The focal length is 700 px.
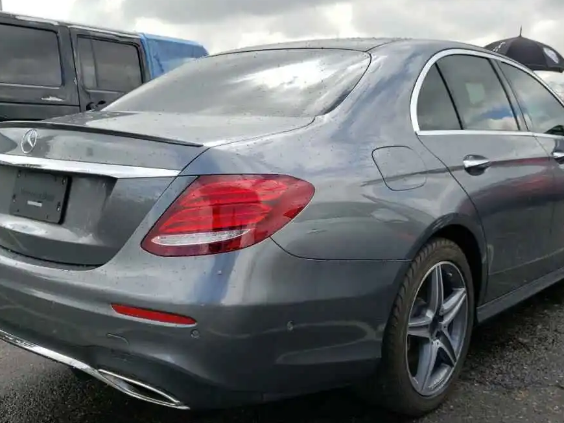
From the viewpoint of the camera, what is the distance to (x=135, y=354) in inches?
82.5

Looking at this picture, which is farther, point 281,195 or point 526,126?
point 526,126

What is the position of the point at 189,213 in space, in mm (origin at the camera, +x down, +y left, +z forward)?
(6, 273, 2083)

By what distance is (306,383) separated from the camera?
7.32 ft

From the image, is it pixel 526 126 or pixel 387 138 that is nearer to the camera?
pixel 387 138

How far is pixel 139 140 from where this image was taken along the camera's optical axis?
2.25 metres

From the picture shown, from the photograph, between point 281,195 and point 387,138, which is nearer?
point 281,195

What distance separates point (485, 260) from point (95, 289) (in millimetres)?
1675

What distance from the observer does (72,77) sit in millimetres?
6469

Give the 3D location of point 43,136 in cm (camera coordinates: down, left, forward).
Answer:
(-27, 84, 251)

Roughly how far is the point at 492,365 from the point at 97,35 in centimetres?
513

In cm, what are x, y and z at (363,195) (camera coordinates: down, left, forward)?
(-5, -27, 233)

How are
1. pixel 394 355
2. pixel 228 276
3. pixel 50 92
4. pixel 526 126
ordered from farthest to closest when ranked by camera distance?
pixel 50 92, pixel 526 126, pixel 394 355, pixel 228 276

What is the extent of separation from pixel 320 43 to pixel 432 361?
1537mm

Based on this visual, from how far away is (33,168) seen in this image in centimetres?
246

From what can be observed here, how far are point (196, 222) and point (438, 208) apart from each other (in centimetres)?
100

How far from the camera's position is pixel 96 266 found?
221cm

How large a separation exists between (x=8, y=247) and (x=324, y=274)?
1148 mm

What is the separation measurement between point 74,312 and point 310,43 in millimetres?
1768

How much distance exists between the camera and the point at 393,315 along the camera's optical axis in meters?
2.43

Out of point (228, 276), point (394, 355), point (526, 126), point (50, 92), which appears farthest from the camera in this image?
point (50, 92)

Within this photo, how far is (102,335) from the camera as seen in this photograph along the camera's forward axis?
2.14m

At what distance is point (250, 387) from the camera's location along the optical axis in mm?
2116
